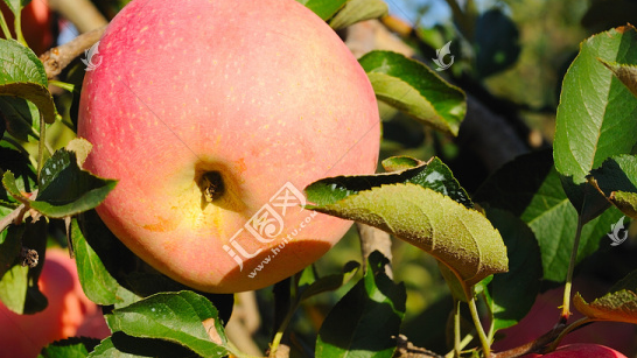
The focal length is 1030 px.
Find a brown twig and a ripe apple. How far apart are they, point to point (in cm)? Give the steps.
Brown twig: at (68, 51), depth ≈ 33.9 cm
Ripe apple: at (223, 131), depth ≈ 27.1 cm
Gap across the image ≈ 6.3 cm
Depth gap = 33.9 - 27.1 = 6.8 cm
Total distance = √(gap across the image² + depth gap²) = √(6.3² + 6.8²) = 9.3 cm
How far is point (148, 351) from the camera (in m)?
0.296
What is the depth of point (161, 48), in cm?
27.7
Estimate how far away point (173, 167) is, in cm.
28.1
